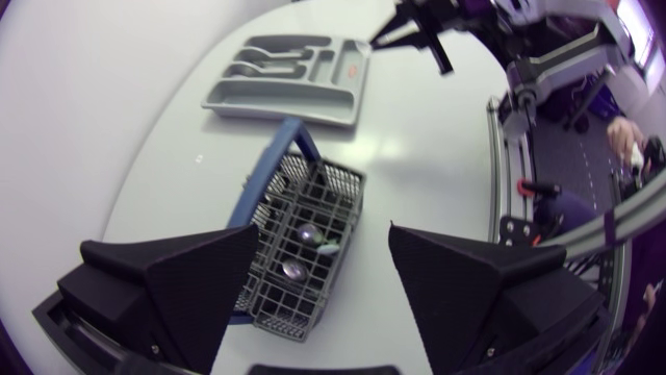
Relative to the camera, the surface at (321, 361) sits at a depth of 11.1 inches.
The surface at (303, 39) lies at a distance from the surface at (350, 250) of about 21.2 inches.
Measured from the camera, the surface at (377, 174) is 16.3 inches away.
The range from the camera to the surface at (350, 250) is 14.3 inches.
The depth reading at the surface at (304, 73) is 20.5 inches.
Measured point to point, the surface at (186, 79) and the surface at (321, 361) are 33.1 inches apart.
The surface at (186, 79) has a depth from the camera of 25.7 inches.
